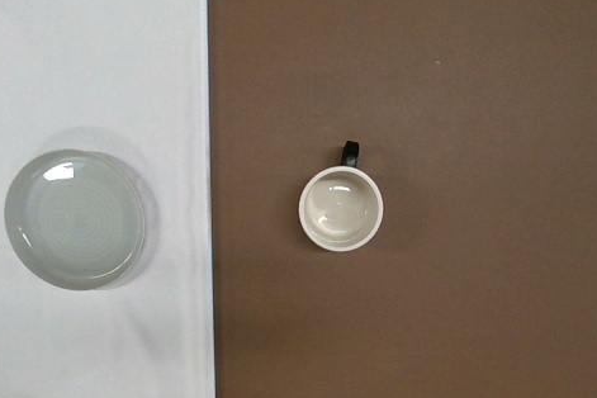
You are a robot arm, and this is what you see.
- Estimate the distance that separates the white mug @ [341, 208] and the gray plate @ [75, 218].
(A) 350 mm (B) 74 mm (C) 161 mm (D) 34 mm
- A
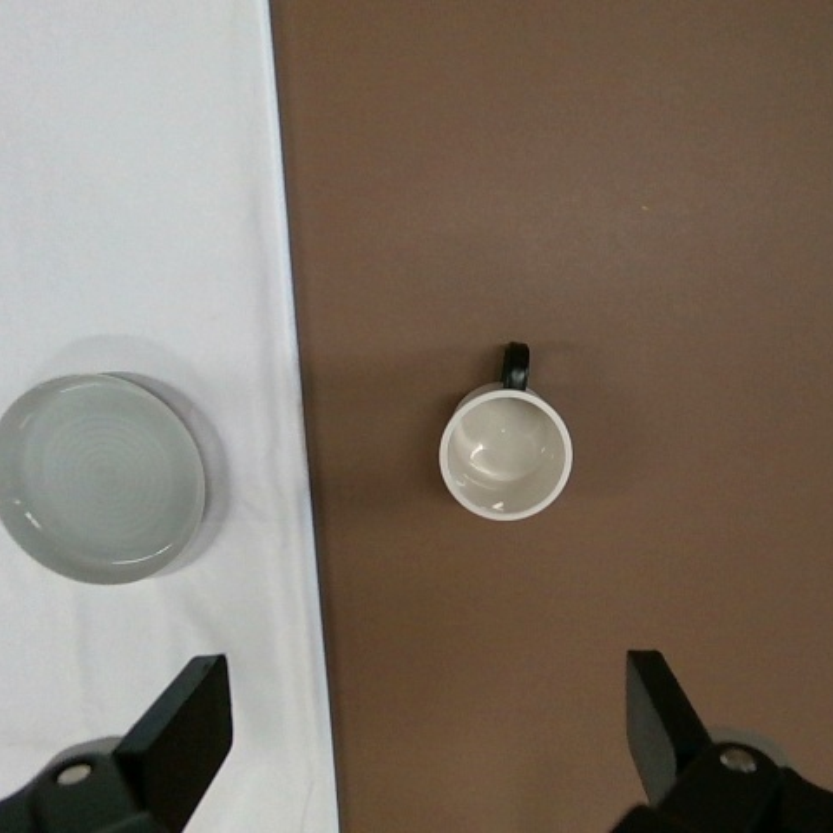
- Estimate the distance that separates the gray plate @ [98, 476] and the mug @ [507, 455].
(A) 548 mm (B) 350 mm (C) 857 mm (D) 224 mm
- B
